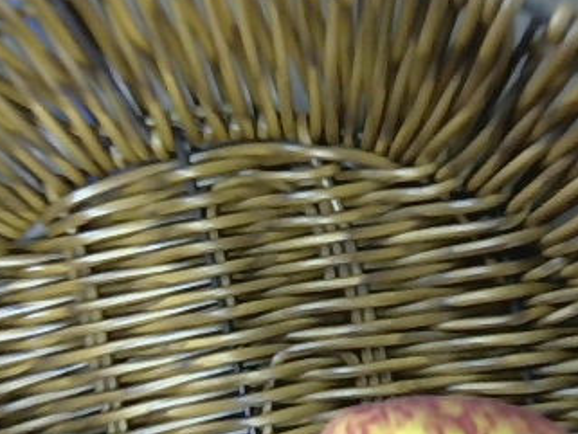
The 3D distance between the spot at pixel [8, 249] and the spot at pixel [566, 267] comes to 0.138 m.
A straight line from the spot at pixel [571, 301] to the spot at pixel [463, 364] would be 0.030 m long.
The range from the camera to the spot at pixel [571, 301] is 0.191 m.
From the camera's viewpoint, the closer of the spot at pixel [571, 38] and the spot at pixel [463, 364] is the spot at pixel [571, 38].
